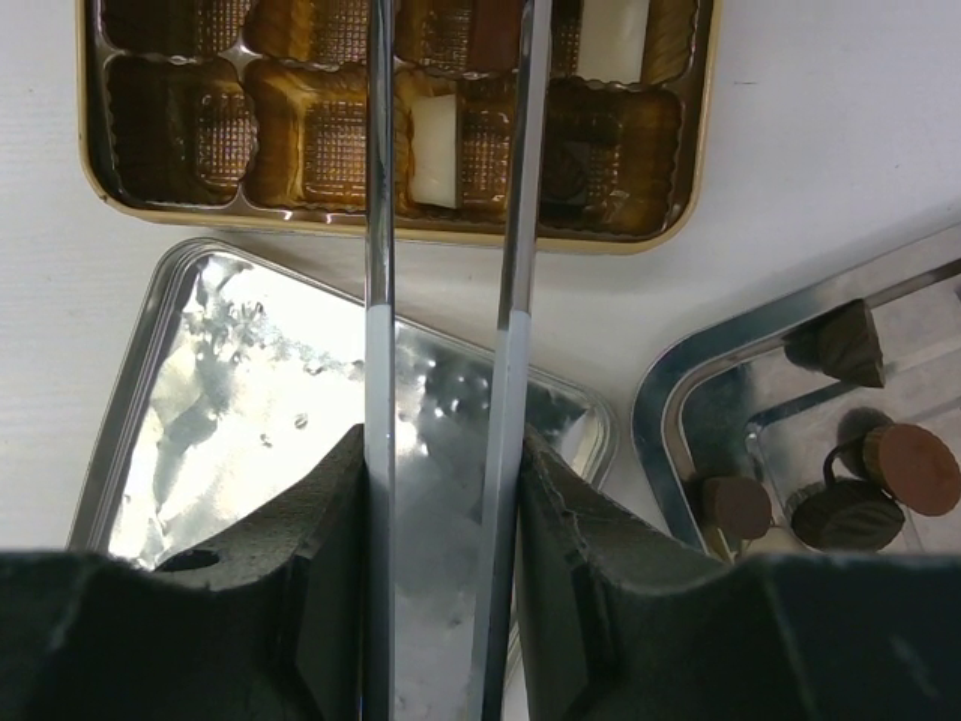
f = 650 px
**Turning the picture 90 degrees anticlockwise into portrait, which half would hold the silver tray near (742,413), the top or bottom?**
top

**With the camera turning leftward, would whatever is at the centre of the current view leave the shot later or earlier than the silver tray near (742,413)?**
later

